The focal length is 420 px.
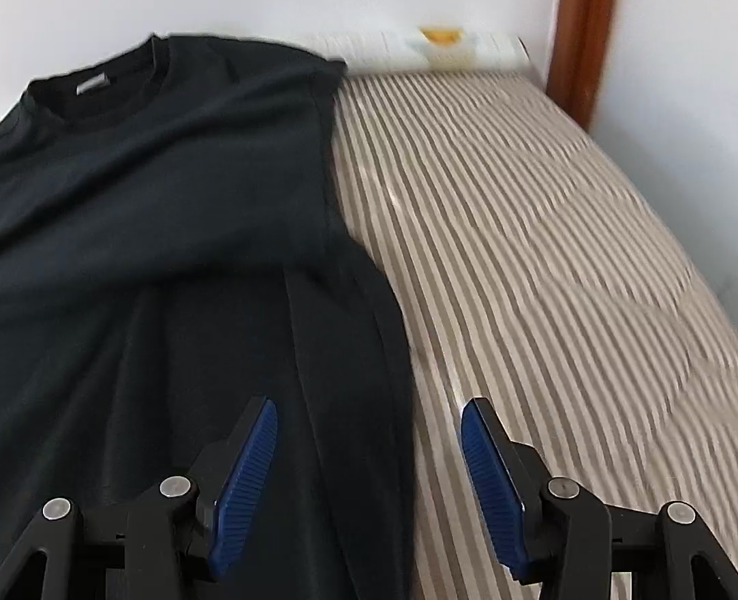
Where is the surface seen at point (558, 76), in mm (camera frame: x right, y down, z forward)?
(249, -291, 456)

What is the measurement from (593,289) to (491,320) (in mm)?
71

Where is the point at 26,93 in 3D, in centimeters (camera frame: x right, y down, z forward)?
(-38.2, -23.2, 31.3)

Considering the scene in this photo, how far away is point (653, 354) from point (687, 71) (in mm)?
299

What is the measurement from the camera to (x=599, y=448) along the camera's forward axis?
171 millimetres

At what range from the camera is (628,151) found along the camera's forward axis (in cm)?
40.3

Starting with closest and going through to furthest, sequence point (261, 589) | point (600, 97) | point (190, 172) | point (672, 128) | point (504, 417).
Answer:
point (261, 589) < point (504, 417) < point (190, 172) < point (672, 128) < point (600, 97)

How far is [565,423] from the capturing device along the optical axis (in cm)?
18.0

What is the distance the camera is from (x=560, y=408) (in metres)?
0.185

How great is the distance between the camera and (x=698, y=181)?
12.11 inches

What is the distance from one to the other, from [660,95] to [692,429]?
345 mm

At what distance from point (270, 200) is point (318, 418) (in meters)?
0.130

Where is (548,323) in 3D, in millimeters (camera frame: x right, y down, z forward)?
(96, 13, 212)

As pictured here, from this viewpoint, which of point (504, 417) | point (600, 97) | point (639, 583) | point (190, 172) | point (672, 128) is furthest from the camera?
point (600, 97)

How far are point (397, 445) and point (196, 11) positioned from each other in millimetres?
460

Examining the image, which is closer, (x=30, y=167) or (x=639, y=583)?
(x=639, y=583)

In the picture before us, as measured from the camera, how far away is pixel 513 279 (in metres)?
0.230

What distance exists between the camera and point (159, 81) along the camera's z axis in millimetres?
353

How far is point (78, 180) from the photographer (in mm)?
256

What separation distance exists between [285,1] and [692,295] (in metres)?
0.465

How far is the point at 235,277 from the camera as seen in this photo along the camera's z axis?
0.225 metres

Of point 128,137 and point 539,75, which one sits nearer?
point 128,137

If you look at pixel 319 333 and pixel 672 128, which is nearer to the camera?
pixel 319 333
